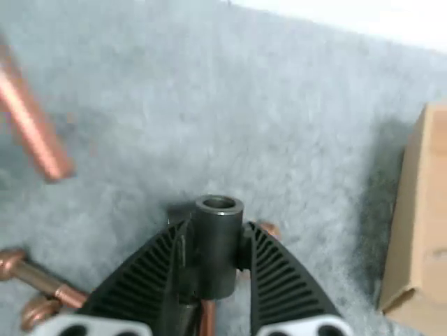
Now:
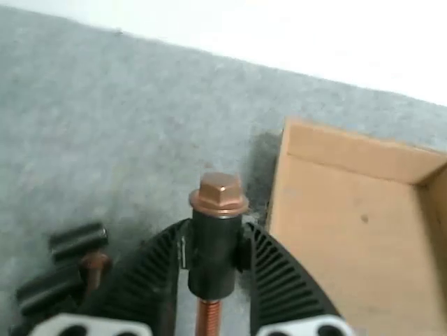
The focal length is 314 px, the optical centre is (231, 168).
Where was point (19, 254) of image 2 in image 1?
[137, 220]
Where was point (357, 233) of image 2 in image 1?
out of view
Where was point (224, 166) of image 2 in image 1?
[342, 153]
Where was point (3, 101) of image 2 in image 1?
[123, 67]
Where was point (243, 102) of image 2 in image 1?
[364, 81]
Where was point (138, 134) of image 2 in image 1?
[249, 109]
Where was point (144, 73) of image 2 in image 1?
[255, 44]
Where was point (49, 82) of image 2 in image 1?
[164, 51]
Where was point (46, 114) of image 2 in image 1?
[162, 83]
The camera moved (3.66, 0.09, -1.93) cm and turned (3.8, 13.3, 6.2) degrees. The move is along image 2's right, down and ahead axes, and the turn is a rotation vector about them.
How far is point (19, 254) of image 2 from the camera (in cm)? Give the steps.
In image 1: (137, 220)
Lens distortion: small
Corrected for the turn = (137, 220) rotated by (-3.8, -13.3, -6.2) degrees = (56, 264)
Parallax in x = 56 - 19 = 37 px
Pixels from centre = 56 - 231 = -175 px
Depth = (focal length * move right - pixels from centre * move ahead) / parallax = (314 * 3.66 - (-175) * (-1.93)) / 37 = (1149.24 - 337.75) / 37 = 811.49 / 37 = 21.9 cm
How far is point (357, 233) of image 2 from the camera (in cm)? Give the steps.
In image 1: out of view, so can't triangulate
Depth ~ 26.4 cm
